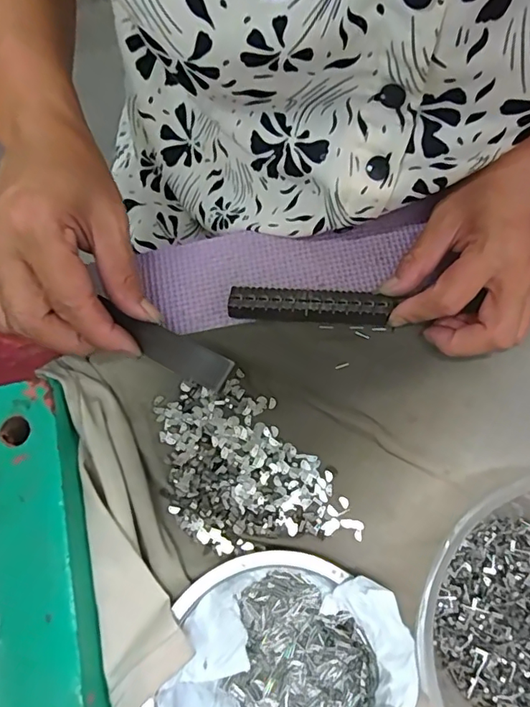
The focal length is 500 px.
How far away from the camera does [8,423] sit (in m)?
0.263

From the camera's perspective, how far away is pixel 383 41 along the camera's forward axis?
211mm

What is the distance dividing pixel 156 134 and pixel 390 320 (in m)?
0.222

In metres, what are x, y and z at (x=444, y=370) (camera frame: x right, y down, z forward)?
(0.108, 0.010, 0.294)

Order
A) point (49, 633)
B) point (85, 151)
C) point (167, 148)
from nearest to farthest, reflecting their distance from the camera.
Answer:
point (49, 633) < point (85, 151) < point (167, 148)

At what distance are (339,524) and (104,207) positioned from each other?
210 mm

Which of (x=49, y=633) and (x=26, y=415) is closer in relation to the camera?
(x=49, y=633)

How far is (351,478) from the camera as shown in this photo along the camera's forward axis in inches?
10.98

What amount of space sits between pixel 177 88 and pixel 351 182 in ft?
0.557

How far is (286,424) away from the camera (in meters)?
0.291

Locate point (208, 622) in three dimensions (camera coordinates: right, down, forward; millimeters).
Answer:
(-29, 141, 259)

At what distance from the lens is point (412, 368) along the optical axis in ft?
0.973

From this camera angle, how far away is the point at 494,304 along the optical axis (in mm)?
260

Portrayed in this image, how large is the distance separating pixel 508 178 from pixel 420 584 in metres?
0.222

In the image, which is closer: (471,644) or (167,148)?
(471,644)

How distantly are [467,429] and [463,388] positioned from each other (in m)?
0.025

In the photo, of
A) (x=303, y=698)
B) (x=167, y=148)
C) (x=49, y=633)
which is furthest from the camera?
(x=167, y=148)

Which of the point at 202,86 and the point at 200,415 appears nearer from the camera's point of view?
the point at 202,86

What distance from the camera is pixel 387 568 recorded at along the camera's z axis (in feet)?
0.859

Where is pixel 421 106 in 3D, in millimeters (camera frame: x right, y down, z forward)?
(75, -117, 241)

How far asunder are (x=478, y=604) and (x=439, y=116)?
24.9 cm

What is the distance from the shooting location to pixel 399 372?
297 mm

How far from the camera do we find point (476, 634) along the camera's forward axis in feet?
0.801
